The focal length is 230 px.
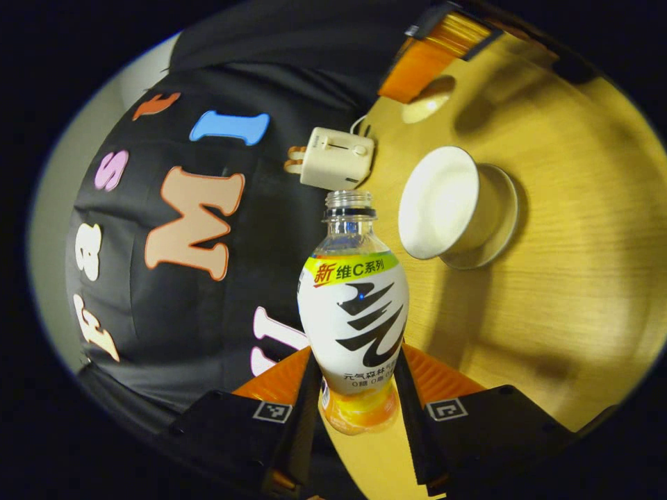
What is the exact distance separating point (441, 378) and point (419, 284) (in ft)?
0.497

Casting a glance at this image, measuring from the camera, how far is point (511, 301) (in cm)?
11.0

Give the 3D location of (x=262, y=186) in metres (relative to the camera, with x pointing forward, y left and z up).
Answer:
(0.671, 0.232, 0.233)

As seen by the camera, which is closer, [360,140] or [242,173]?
[360,140]

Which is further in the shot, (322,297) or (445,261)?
(445,261)

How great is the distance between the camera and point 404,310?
0.317ft

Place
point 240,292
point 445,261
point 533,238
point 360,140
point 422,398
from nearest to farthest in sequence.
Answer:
point 422,398 < point 533,238 < point 445,261 < point 360,140 < point 240,292

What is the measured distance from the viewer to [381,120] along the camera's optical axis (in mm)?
489

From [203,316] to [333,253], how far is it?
0.677 m

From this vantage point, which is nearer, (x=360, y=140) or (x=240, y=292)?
(x=360, y=140)

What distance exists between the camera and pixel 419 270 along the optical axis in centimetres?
23.2

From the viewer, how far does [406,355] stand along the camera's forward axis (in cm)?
11.3

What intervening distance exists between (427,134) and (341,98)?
63.3cm

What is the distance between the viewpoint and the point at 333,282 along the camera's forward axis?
90 millimetres

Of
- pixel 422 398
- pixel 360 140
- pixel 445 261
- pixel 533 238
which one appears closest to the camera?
pixel 422 398

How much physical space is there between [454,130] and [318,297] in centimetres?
25.7

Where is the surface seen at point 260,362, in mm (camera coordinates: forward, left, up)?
(591, 238, -394)

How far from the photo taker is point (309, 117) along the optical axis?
2.260ft

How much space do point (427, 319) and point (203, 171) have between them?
0.792 meters

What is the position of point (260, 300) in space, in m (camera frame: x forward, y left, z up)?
(0.630, 0.221, -0.169)

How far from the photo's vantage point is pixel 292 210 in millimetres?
683

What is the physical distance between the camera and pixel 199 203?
0.609 m

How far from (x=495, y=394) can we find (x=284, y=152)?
82.5cm
